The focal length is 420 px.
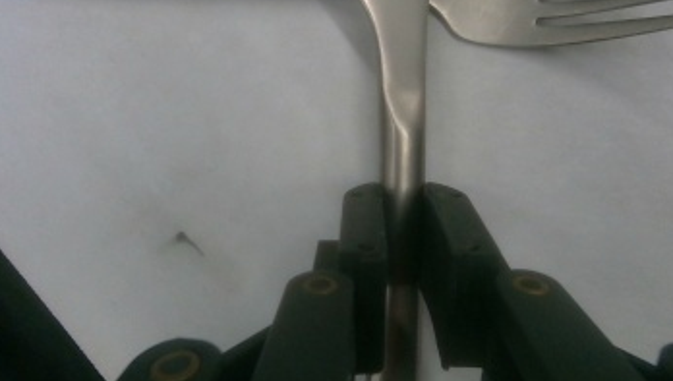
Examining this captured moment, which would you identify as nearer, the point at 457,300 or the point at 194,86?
the point at 457,300

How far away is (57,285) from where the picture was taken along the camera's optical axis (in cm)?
13.0

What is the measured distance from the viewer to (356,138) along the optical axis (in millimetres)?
116

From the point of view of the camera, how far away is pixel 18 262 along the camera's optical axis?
130 mm

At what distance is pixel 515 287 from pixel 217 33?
9.9 cm

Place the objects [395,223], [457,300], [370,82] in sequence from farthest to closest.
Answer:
[370,82]
[395,223]
[457,300]

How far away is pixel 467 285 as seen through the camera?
69mm

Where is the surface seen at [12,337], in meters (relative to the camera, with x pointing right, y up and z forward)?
(-0.098, -0.045, 0.134)

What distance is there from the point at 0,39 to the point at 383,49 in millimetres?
111

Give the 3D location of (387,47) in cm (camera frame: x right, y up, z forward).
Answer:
(1.1, 3.1, 8.9)

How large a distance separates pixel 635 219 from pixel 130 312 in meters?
0.146

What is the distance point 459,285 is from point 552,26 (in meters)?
0.077

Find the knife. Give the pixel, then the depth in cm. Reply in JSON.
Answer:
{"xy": [401, 72], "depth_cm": 9.0}

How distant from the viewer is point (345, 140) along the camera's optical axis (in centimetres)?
11.6

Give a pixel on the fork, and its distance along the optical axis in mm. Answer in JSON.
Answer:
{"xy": [499, 2], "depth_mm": 106}

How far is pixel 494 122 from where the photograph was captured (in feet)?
0.364

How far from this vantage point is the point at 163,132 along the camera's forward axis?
0.400 feet

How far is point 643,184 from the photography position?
10.8 cm
